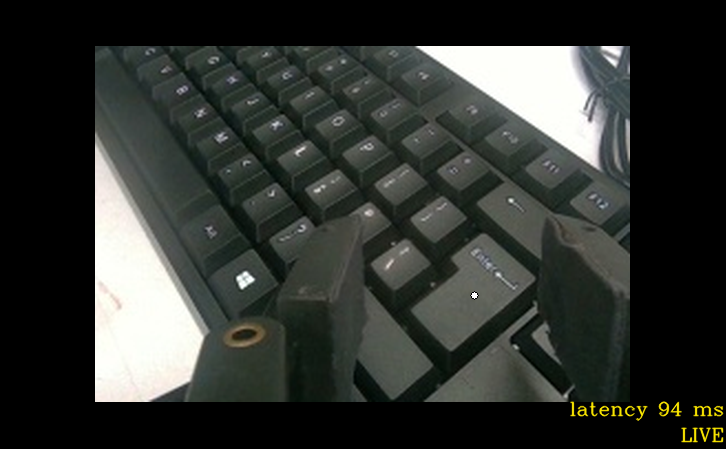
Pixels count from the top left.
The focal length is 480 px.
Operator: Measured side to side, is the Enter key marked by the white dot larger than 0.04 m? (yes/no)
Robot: no
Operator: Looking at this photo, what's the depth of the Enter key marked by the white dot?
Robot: 0.134 m
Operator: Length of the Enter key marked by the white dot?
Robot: 0.035 m
